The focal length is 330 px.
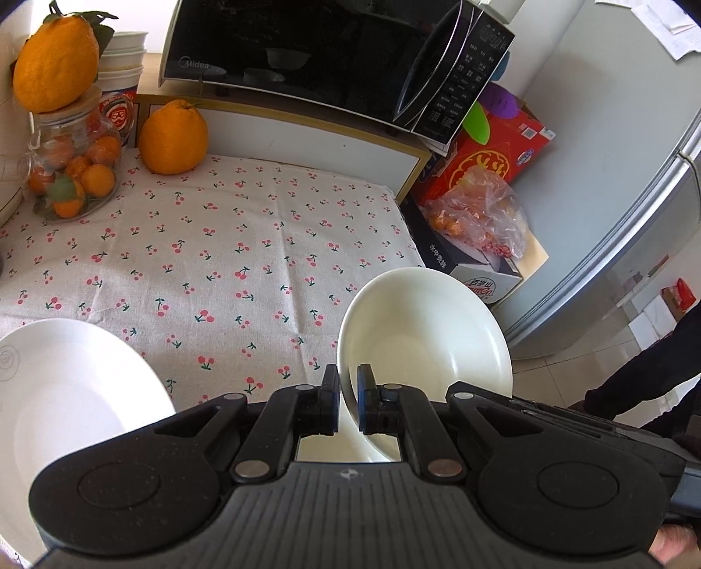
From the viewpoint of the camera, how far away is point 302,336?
12.02 inches

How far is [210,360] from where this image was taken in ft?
0.833

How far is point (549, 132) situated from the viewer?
1.942 feet

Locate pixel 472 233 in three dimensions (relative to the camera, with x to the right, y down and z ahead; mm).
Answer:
(278, -143, 676)

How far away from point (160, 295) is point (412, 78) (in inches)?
16.93

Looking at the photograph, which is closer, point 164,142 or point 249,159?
point 164,142

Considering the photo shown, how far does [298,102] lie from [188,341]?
0.417 m

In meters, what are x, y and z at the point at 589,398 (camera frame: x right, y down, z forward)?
(0.700, 0.291, 0.716)

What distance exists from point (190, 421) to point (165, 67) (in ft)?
1.383

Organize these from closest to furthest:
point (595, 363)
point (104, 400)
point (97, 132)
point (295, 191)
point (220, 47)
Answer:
point (104, 400)
point (97, 132)
point (220, 47)
point (295, 191)
point (595, 363)

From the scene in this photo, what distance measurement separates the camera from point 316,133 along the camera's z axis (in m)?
0.475

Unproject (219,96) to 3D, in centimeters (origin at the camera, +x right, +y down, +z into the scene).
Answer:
(-19.3, -30.3, 39.5)

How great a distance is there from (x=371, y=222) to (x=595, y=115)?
2.201 feet

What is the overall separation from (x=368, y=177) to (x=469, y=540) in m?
0.589

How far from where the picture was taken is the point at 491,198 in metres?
0.673

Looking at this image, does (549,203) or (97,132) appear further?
(549,203)

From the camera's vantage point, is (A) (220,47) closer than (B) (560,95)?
Yes

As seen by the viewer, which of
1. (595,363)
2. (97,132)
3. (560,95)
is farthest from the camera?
(595,363)

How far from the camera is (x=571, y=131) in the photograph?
1.987ft

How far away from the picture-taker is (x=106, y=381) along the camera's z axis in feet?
0.567

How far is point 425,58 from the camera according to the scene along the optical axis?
0.362 metres

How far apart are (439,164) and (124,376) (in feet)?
2.453

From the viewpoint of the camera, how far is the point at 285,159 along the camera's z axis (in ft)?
1.629
